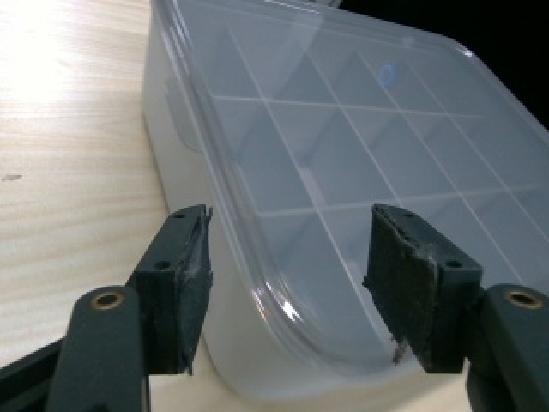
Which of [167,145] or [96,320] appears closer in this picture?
[96,320]

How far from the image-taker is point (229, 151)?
15.1 centimetres

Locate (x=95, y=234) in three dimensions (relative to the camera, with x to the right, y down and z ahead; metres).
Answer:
(-0.096, 0.015, 0.195)

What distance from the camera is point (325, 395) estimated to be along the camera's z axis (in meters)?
0.200

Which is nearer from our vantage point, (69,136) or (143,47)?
(69,136)

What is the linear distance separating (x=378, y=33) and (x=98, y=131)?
23.3 centimetres

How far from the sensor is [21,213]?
0.185 m

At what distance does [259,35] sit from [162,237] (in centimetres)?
19.7

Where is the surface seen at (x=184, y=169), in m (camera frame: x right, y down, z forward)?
(-0.047, -0.019, 0.194)

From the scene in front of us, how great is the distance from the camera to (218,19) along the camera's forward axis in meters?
0.231

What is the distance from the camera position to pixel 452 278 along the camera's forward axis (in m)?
0.073

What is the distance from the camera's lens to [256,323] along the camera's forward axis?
135 mm

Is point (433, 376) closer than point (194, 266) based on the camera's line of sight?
No

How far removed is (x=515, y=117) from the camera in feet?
1.085

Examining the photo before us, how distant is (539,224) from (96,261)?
0.900 ft

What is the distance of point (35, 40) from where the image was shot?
253 mm

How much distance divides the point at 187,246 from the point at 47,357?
3.3 cm
